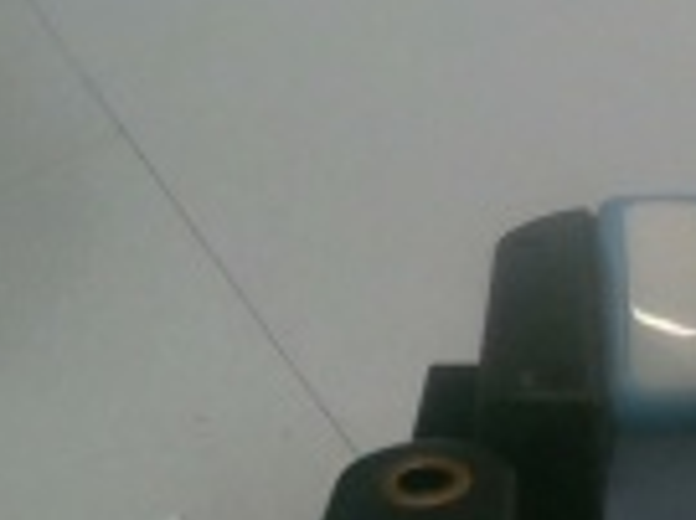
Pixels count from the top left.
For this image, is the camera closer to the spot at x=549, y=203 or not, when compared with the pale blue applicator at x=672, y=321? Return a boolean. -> false
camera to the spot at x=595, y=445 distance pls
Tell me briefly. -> The depth of the spot at x=595, y=445 is 7.5 centimetres.
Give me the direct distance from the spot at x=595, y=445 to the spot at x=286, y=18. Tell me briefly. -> As the crow flies, the spot at x=595, y=445 to the spot at x=286, y=18 is 22.4 centimetres.
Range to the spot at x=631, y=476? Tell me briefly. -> Seen from the camera, the spot at x=631, y=476 lies at a depth of 9.1 centimetres.
